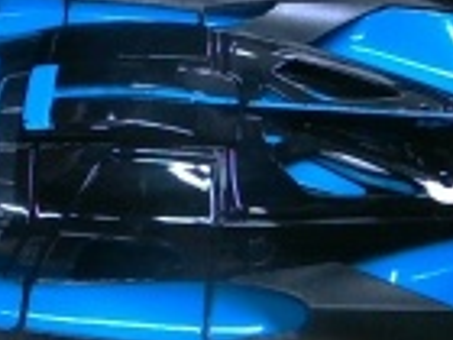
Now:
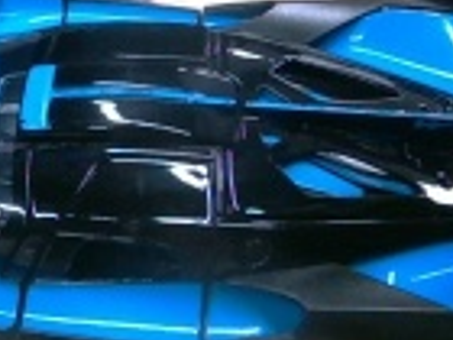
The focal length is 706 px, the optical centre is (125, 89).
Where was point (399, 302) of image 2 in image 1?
[402, 301]
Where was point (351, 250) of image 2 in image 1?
[353, 250]
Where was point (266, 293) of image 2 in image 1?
[270, 292]
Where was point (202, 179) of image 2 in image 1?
[204, 179]
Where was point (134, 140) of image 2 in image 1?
[137, 140]
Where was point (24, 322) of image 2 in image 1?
[27, 322]
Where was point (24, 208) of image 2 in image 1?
[27, 208]
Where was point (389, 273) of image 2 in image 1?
[391, 272]
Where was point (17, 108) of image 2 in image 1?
[20, 108]
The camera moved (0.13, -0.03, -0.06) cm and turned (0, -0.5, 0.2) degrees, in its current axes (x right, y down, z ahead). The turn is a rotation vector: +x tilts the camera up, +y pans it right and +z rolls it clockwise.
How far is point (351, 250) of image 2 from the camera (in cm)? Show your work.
In image 1: (353, 250)
Lens distortion: small
Corrected for the turn = (353, 250) rotated by (0, 0.5, -0.2) degrees = (360, 250)
Parallax in x = 360 - 351 = 9 px, too small to triangulate
Depth ≈ 9.4 cm
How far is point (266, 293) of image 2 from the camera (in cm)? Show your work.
In image 1: (270, 292)
Lens distortion: small
Corrected for the turn = (270, 292) rotated by (0, 0.5, -0.2) degrees = (277, 292)
Parallax in x = 277 - 266 = 11 px
Pixels from centre = 277 - 125 = 152 px
Depth = (focal length · move right - pixels from centre · move ahead) / parallax = (706 · 0.13 - 152 · (-0.06)) / 11 = (91.78 - (-9.12)) / 11 = 100.9 / 11 = 9.2 cm
